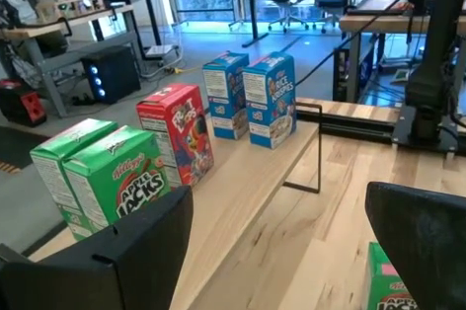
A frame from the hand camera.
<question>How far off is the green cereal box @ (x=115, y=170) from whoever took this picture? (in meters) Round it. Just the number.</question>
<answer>0.27</answer>
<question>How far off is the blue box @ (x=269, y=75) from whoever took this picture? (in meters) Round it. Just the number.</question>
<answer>0.42</answer>
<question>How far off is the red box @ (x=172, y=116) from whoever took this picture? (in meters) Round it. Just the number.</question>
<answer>0.36</answer>
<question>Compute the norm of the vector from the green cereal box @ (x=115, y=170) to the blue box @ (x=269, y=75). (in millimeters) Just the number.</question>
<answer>236</answer>
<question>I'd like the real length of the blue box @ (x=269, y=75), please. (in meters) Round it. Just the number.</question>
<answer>0.13</answer>
